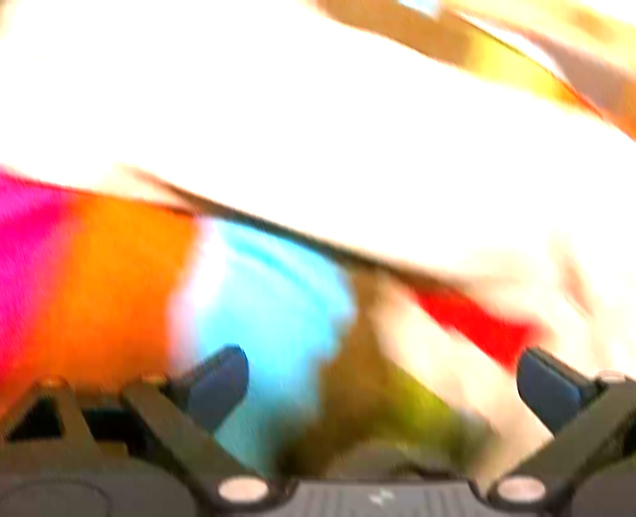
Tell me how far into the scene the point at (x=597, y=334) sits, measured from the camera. 26.4 centimeters.
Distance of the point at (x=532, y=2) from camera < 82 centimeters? Yes.
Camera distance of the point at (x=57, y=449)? 6.8 centimeters.
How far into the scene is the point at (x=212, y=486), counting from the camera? 6.4 centimeters.
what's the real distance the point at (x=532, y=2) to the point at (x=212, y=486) 55.0 centimeters.
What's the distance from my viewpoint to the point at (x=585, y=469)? 6.1 centimeters.
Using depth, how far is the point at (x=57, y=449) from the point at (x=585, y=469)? 8.6 centimeters.
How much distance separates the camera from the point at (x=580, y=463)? 6.1 centimeters.
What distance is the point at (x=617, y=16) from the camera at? 40.9 centimeters.
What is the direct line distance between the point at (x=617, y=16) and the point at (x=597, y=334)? 38.8 centimeters.
